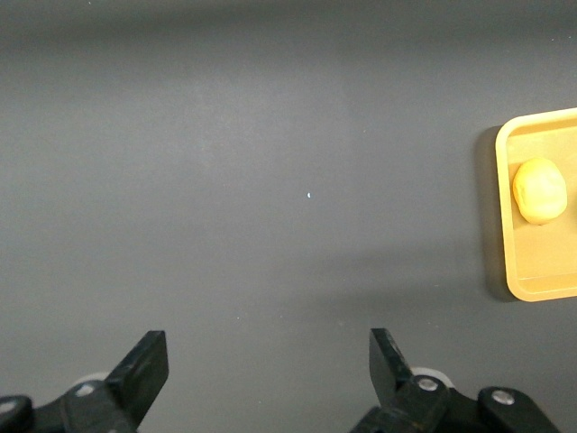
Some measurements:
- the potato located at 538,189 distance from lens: 46.6 centimeters
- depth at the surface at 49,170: 52.4 centimeters
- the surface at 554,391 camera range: 54.2 centimeters
